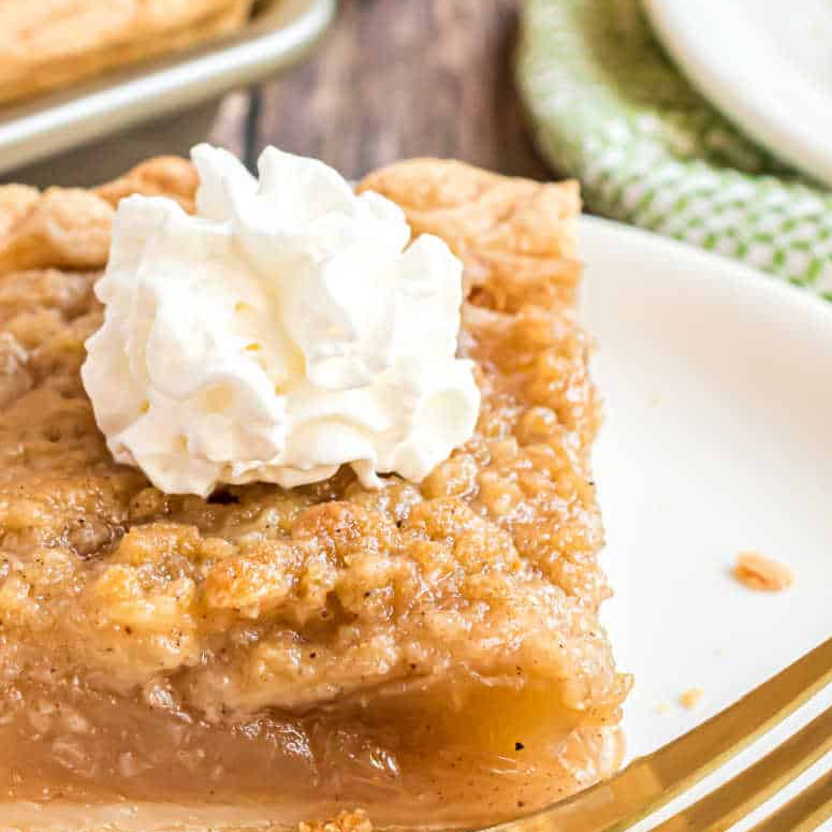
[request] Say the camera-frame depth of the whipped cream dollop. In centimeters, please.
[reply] Around 36.3 cm.
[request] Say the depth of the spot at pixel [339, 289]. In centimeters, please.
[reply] Around 35.8 cm.
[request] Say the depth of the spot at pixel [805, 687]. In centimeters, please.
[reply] Around 35.1 cm.
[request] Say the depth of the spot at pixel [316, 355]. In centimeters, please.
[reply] Around 35.8 cm.
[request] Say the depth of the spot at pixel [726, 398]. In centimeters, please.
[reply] Around 39.9 cm.
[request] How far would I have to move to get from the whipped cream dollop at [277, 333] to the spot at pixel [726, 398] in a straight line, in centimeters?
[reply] I get 6.7 cm.
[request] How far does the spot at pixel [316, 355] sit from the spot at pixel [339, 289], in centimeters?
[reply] roughly 0.8 cm
